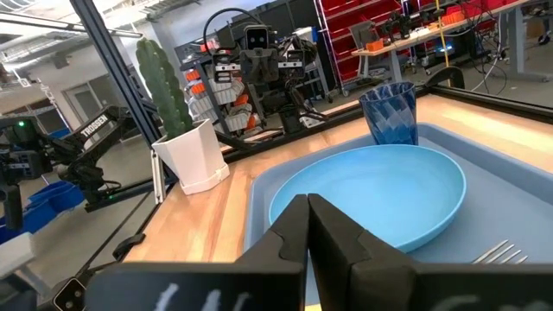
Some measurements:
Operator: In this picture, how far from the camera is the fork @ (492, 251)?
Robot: 25.6 cm
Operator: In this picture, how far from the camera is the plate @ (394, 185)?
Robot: 39.3 cm
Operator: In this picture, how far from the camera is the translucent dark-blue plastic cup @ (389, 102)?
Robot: 42.1 cm
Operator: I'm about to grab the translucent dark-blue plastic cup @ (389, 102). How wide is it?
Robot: 7.6 cm
